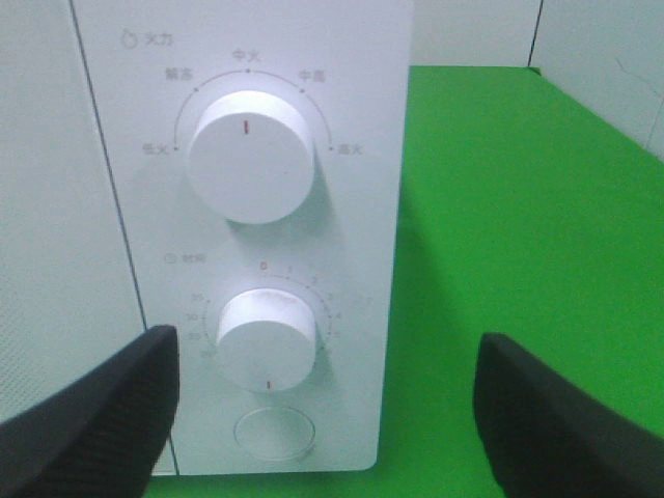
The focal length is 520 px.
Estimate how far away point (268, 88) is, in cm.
15.6
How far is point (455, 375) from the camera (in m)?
0.319
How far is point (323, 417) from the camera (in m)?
0.234
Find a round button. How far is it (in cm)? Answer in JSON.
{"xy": [274, 434], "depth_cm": 23.7}
